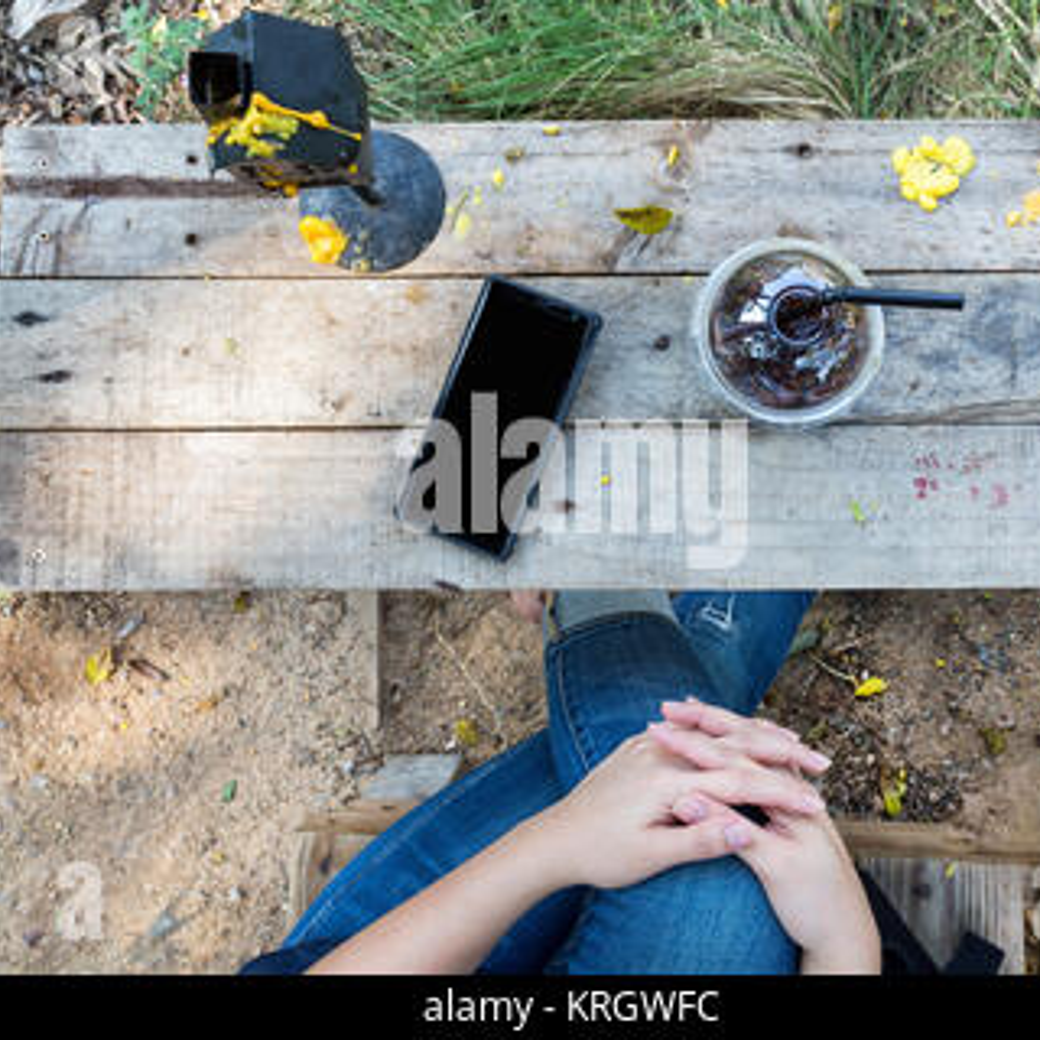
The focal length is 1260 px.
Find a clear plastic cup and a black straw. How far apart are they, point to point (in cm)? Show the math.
Clear plastic cup: at (784, 333), depth ≈ 65.7 cm
Black straw: at (895, 297), depth ≈ 62.6 cm
Gap in the image plane ≈ 5.2 cm
Depth gap = 65.7 - 62.6 = 3.1 cm
Straight-line distance = √(gap in the image plane² + depth gap²) = √(5.2² + 3.1²) = 6.1 cm
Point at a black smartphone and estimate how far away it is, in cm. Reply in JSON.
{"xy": [498, 417], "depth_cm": 71.3}
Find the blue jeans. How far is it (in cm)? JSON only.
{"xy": [550, 762], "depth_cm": 87.9}
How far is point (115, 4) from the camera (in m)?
1.15
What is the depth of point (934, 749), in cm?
107.6
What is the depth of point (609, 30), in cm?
102.0
